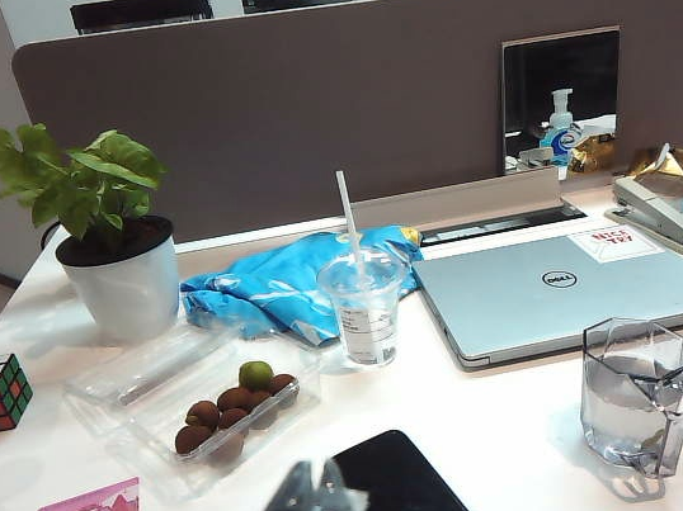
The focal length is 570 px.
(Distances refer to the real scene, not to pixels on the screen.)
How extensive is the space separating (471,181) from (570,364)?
457 millimetres

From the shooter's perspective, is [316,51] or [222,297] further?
[316,51]

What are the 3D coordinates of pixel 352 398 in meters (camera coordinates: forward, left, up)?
(0.590, -0.011, -0.147)

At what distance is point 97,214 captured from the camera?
25.48 inches

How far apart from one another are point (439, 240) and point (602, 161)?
35.2 cm

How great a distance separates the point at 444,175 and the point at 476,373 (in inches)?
17.86

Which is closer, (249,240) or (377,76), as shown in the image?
(377,76)

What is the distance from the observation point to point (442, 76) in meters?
0.895

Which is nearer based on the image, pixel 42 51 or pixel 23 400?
pixel 23 400

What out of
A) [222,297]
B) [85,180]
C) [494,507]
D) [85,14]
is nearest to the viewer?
[494,507]

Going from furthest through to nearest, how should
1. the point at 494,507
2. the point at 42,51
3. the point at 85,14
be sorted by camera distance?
the point at 85,14, the point at 42,51, the point at 494,507

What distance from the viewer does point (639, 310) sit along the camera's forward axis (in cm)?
62.7

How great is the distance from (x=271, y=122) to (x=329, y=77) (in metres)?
0.112

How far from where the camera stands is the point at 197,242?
3.149ft

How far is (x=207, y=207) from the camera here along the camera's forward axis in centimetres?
94.6

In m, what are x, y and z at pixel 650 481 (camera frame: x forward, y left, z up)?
(0.454, -0.249, -0.182)

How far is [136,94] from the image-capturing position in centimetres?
84.8

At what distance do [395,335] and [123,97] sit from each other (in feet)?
1.747

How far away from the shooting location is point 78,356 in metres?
0.725

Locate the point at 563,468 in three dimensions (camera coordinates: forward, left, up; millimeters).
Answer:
(478, -186, -179)

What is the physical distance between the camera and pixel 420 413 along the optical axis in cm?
55.7

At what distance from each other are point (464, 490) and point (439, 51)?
651mm

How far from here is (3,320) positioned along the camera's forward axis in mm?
833
